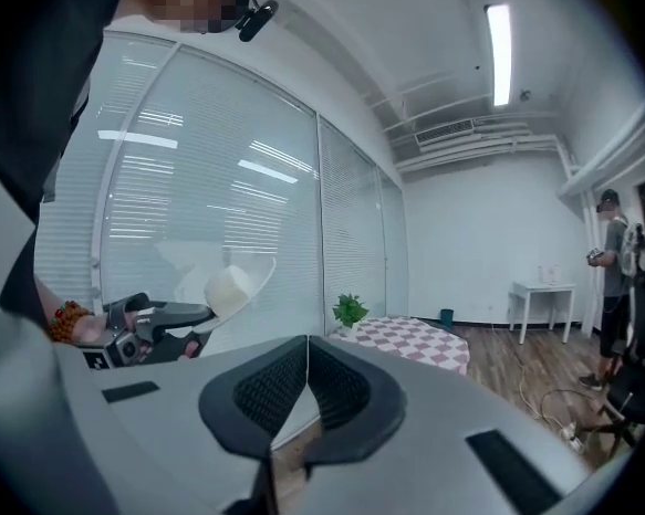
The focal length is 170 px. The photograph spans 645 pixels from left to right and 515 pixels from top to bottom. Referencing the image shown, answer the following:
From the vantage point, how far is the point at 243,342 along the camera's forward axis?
0.65 metres

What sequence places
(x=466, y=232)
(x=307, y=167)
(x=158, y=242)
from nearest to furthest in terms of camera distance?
(x=158, y=242), (x=307, y=167), (x=466, y=232)

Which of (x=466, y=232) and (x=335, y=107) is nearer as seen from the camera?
(x=335, y=107)

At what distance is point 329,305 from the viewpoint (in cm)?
108.5

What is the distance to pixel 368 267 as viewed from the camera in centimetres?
155.7

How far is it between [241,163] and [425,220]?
289.6 cm

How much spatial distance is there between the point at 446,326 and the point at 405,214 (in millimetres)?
2026

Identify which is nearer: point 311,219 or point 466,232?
point 311,219

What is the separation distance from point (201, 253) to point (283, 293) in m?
0.43

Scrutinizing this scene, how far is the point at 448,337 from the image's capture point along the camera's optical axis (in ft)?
2.58

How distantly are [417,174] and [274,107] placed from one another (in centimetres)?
277.8

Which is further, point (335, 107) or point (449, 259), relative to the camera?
point (449, 259)

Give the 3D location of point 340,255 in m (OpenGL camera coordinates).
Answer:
(0.128, 0.012, -1.205)

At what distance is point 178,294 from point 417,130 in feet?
10.66

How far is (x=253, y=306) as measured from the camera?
698 millimetres

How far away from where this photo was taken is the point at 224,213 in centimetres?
61.5

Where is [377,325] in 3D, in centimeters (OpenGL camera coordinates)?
(38.8, -47.2, -110.1)

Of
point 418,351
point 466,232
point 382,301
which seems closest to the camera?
point 418,351

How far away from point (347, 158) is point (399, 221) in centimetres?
148.9

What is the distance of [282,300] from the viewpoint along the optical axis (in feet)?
2.68

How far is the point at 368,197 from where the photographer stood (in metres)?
1.64

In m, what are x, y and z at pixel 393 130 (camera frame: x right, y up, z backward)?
(1.234, 2.137, -2.353)

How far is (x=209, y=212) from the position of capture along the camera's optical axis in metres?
0.57
